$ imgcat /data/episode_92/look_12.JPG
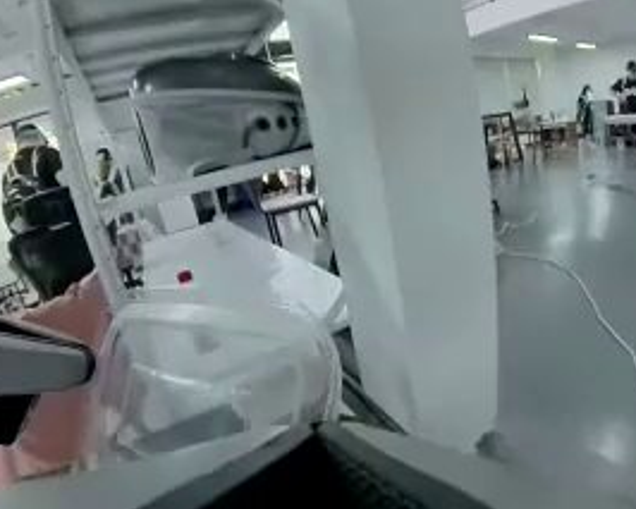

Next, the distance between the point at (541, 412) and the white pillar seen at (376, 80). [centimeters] 90.7 centimeters
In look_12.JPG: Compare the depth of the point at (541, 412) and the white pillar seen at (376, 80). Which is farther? the point at (541, 412)
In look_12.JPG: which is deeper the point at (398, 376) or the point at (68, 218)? the point at (68, 218)
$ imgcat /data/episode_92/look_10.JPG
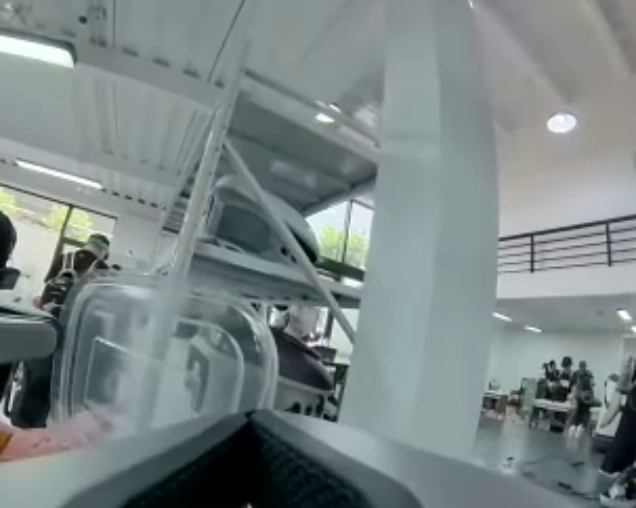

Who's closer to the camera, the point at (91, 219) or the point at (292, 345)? the point at (292, 345)
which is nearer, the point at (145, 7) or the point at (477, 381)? the point at (477, 381)
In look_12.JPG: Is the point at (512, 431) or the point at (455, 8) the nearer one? the point at (455, 8)
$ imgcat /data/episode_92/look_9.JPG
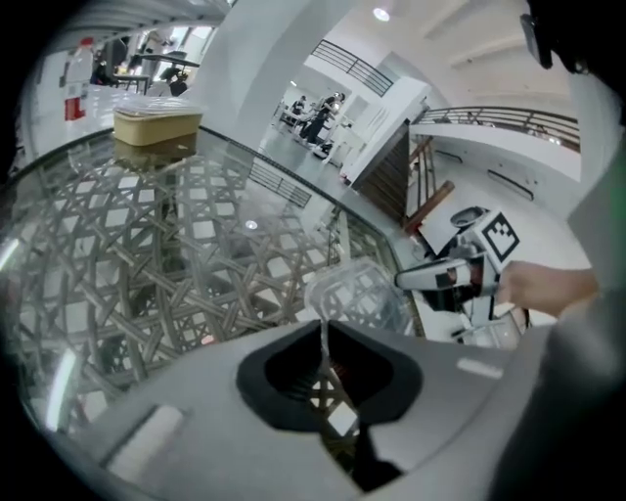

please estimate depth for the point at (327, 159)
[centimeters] 244.1 centimeters
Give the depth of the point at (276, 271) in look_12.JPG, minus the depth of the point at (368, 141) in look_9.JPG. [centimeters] -90.2 centimeters
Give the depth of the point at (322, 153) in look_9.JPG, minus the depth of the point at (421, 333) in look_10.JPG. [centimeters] 196.5 centimeters
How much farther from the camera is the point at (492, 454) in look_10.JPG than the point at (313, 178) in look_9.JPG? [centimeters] 153.4 centimeters
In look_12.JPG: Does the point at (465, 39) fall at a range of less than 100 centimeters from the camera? yes
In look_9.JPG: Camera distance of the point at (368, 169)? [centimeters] 216.7 centimeters
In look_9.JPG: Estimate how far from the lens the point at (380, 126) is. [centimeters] 200.6 centimeters
